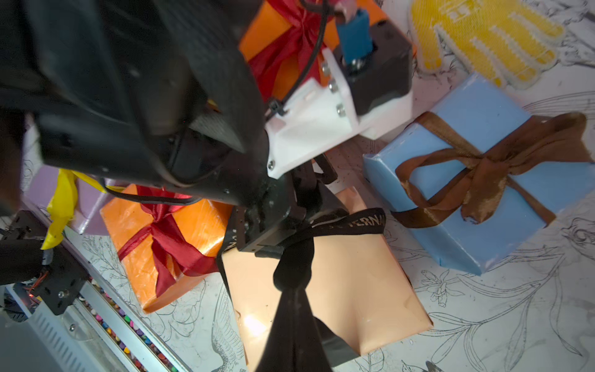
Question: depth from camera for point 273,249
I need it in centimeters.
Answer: 15.7

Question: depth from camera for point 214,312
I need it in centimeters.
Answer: 29.1

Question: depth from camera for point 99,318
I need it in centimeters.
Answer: 32.8

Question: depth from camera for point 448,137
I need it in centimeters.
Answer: 19.7

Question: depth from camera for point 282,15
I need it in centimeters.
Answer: 20.6

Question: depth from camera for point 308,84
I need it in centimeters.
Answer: 11.4

